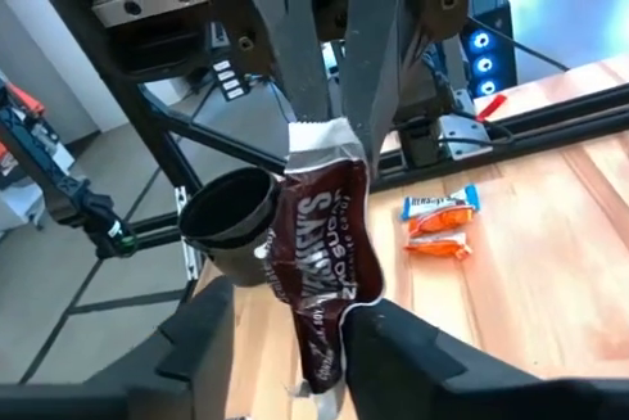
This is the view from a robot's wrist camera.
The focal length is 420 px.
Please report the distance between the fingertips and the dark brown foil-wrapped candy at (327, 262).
about 2 cm
